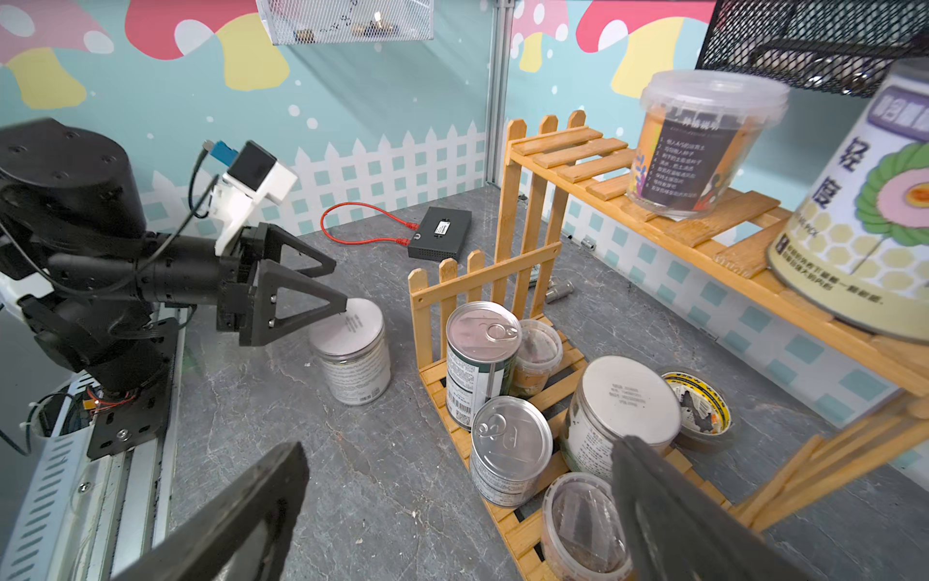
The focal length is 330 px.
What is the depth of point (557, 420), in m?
0.39
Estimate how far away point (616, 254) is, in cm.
66.7
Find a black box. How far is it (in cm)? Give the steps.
Position in the image: (437, 243)
Edges: (417, 230), (465, 238)
Size in pixels = sqrt((465 - 417)**2 + (238 - 230)**2) = 49 px
True size ~ 10.1 cm
Distance = focal length * true size / size in pixels = 330 * 10.1 / 49 = 68.0 cm
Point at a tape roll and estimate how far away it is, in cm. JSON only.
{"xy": [708, 414], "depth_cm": 40.5}
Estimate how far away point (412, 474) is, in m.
0.36
